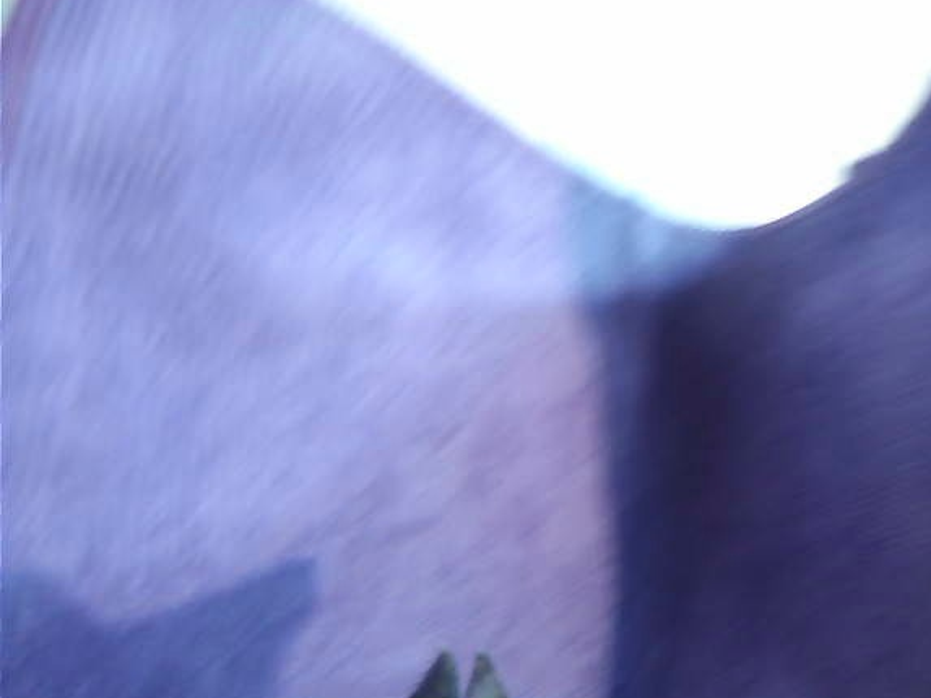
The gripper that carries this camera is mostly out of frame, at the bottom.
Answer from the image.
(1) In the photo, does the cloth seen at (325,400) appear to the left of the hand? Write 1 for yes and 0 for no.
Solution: 1
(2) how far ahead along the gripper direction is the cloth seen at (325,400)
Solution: 54 millimeters
